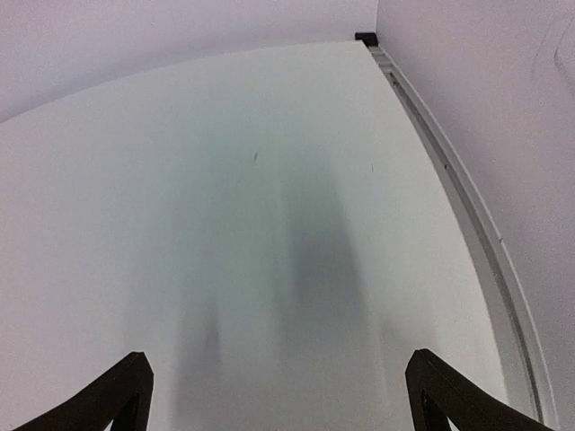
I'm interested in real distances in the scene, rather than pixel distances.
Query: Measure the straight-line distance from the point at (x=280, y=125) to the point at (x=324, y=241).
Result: ~122 millimetres
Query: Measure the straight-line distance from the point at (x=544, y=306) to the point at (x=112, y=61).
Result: ~526 millimetres
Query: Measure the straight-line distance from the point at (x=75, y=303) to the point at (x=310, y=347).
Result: ~167 millimetres
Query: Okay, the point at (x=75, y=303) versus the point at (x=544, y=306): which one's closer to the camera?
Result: That would be the point at (x=544, y=306).
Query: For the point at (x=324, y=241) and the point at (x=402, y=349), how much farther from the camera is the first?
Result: By about 44 millimetres.
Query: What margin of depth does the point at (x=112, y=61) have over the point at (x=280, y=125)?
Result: The gap is 81 millimetres.
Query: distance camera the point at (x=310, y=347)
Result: Depth: 161 millimetres.
